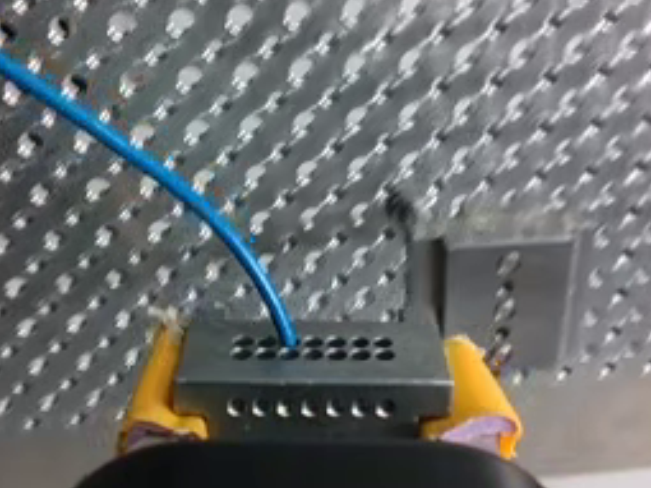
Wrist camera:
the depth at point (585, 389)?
35.5 centimetres or so.
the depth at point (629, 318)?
34.2 centimetres or so.
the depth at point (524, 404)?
35.8 centimetres or so.
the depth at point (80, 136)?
27.7 centimetres or so.
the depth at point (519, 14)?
27.5 centimetres or so.
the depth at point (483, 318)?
31.7 centimetres or so.
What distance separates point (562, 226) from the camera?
It's roughly 30.9 centimetres from the lens.
